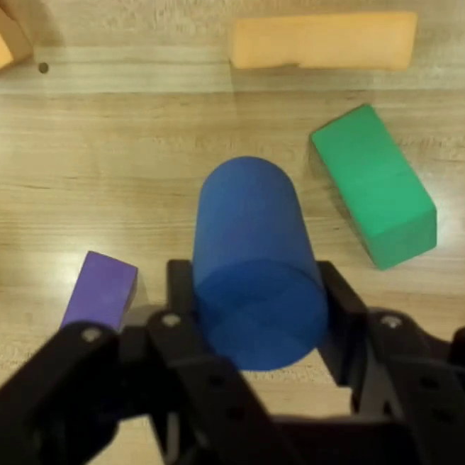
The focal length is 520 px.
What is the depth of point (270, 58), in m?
0.23
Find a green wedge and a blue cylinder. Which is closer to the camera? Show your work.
Green wedge: pixel (377, 190), depth ≈ 27.9 cm
Blue cylinder: pixel (253, 225), depth ≈ 14.6 cm
Compare the depths: 14.6 < 27.9
Answer: blue cylinder
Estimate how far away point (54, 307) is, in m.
0.38
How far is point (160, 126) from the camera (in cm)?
32.1
